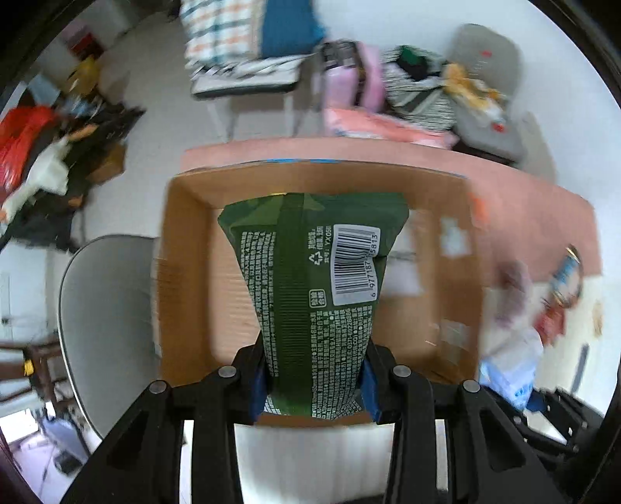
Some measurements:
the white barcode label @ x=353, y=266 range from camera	0.095 m
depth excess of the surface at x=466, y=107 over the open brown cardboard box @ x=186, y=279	0.410 m
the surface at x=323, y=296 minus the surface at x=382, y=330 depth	-0.217 m
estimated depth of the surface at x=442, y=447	0.293 m
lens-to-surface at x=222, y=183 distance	0.250 m
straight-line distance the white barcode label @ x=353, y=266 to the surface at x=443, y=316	0.262 m
